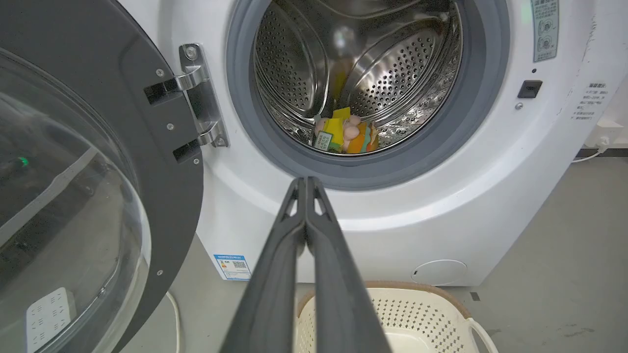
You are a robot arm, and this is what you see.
[INFO] depth at point column 523, row 226 (centimeters): 40.0
[INFO] steel drum (x, y): column 392, row 73
[INFO] point column 343, row 133 depth (from camera) (centimeters): 56.5
